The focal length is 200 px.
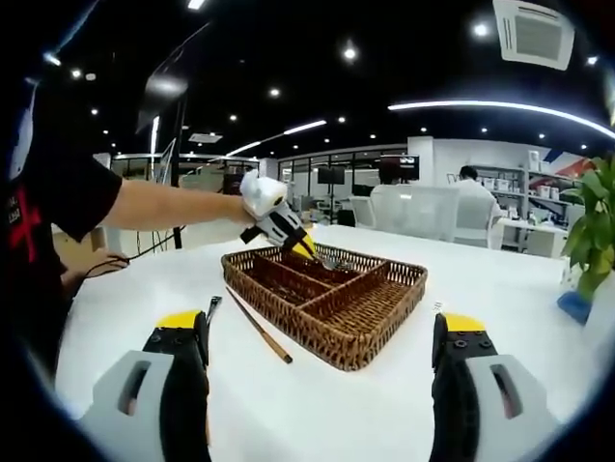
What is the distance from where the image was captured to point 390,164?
9.510ft

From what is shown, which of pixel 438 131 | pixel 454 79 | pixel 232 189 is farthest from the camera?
pixel 232 189

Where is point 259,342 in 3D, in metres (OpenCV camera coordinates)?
(-0.066, 0.151, 0.241)

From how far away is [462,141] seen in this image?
10.947ft

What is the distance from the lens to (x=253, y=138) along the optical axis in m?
5.366

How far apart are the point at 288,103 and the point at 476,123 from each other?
418.2cm

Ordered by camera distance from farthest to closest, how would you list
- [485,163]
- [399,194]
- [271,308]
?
[485,163] → [399,194] → [271,308]

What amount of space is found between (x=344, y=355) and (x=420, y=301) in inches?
8.67

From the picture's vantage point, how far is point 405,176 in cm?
278.7

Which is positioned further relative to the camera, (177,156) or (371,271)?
(177,156)

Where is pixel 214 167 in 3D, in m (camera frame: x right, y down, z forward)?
(-2.719, -1.814, 5.307)

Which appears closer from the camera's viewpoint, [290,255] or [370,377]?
[370,377]

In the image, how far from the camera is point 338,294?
29.3 cm

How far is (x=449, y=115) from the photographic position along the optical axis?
3.069m

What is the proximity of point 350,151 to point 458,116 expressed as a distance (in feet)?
10.547

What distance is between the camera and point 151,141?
379.4 cm

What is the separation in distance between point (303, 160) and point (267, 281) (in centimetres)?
589.3

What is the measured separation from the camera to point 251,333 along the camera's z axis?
257 millimetres

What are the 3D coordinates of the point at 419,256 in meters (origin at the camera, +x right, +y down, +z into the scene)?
(0.362, 0.086, 0.589)

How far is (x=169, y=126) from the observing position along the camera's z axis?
145.39 inches

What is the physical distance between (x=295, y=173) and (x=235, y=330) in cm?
583.9

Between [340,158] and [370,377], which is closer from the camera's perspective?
[370,377]

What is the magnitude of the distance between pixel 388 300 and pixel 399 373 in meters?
0.163
